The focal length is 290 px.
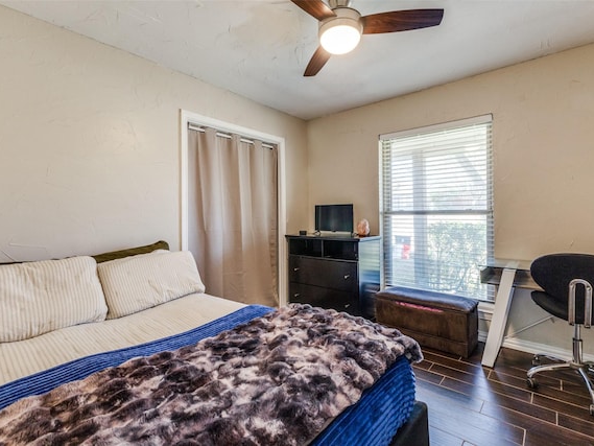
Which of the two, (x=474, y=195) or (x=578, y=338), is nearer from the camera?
(x=578, y=338)

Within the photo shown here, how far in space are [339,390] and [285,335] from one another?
382 mm

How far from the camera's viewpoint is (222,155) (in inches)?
119

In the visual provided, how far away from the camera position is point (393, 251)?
329cm

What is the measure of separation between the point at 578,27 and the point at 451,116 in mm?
997

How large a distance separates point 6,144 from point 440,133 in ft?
11.4

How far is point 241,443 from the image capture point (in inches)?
28.0

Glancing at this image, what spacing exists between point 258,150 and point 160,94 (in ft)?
3.84

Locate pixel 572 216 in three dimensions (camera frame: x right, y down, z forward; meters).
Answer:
(2.22, -0.05, 2.33)

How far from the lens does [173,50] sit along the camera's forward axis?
228 centimetres

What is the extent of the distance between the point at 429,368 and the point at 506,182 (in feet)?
5.78

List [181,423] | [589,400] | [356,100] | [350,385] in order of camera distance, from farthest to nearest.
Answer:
[356,100] > [589,400] > [350,385] > [181,423]

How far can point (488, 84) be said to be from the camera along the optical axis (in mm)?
2675

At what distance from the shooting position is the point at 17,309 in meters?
1.40

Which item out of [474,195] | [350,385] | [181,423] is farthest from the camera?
[474,195]

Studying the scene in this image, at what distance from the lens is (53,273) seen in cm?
159

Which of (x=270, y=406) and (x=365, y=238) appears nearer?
(x=270, y=406)

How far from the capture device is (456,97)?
2842 millimetres

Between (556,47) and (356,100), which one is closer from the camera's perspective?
(556,47)

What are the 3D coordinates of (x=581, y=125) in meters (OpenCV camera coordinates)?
(2.25, -0.77, 2.29)

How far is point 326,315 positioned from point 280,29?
1.94 meters

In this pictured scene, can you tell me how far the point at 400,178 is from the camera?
3.24m

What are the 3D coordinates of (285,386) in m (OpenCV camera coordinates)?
(-0.04, 0.51, 0.90)
